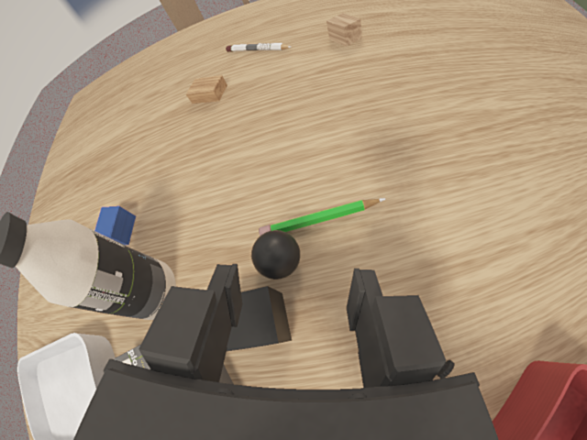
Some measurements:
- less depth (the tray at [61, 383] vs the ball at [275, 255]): the ball
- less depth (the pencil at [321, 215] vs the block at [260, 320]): the block
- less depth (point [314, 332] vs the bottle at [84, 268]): the bottle at [84, 268]
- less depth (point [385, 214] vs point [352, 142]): point [385, 214]
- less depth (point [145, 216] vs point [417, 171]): point [417, 171]
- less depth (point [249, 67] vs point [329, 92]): point [329, 92]
